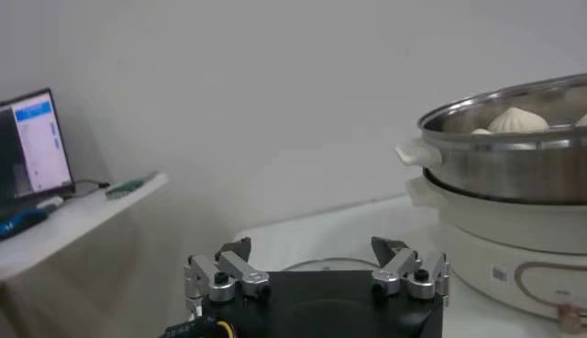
What is the distance between the camera and the point at <382, 151>?
1) 346 mm
2) 169 mm
3) 1450 mm
4) 709 mm
4
What is the distance between the camera and the point at <519, 149>?
1) 667 mm
2) 431 mm
3) 279 mm
3
What is the distance between the camera and the point at <29, 129>?
1) 1434 mm
2) 744 mm
2
What is the distance between the camera and the point at <275, 66>?
1) 1429 mm
2) 680 mm
2
What is the distance between the camera and the point at <315, 154>?
1) 728 mm
2) 1845 mm
3) 1159 mm
4) 457 mm
1
What is the distance between the camera and the point at <174, 152>?
1) 1543 mm
2) 766 mm
2
What's the distance to the point at <247, 168> from the camera position?
1) 756 mm
2) 1626 mm
1
